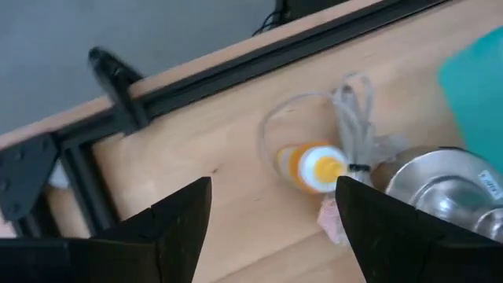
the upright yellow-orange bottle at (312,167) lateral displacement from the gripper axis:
Right: 2.6 cm
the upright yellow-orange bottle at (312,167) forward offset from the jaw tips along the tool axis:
4.8 cm
